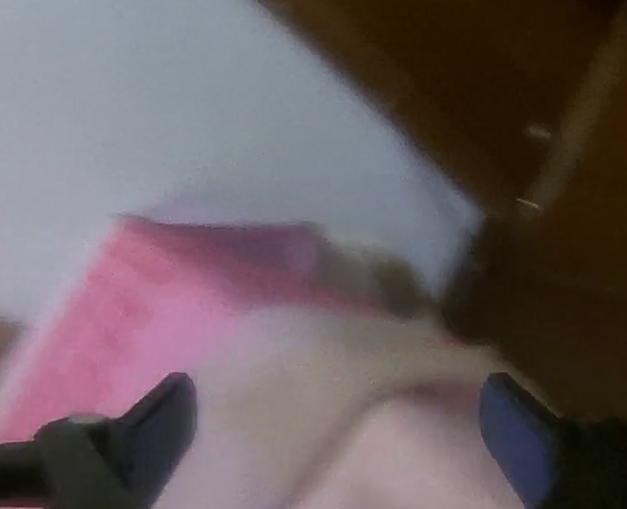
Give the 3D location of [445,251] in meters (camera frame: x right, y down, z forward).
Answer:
(0.162, -0.003, 0.783)

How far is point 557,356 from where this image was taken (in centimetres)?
72.2

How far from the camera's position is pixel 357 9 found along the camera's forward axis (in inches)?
24.90

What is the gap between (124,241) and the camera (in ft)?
1.575

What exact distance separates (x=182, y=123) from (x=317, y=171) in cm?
15.5

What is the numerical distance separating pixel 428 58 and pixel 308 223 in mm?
231

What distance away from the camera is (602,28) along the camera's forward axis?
83.7 cm

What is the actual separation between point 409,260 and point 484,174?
145mm

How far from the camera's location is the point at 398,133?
705 mm

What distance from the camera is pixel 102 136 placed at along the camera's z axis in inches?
21.32

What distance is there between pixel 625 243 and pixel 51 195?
0.642 m

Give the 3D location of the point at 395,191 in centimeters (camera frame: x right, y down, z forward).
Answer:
(9.3, -7.0, 71.9)

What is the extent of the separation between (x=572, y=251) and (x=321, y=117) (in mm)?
374

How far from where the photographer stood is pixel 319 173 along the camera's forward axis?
66.5 centimetres

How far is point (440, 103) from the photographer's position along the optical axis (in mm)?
713

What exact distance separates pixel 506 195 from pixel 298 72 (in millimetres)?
335

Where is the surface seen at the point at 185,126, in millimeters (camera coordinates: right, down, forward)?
(-119, -118, 579)

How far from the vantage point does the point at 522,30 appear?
75.4cm
